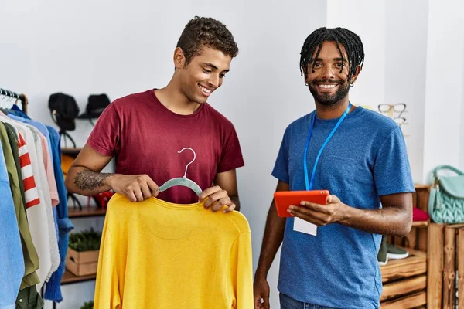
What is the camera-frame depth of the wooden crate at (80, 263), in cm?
316.6
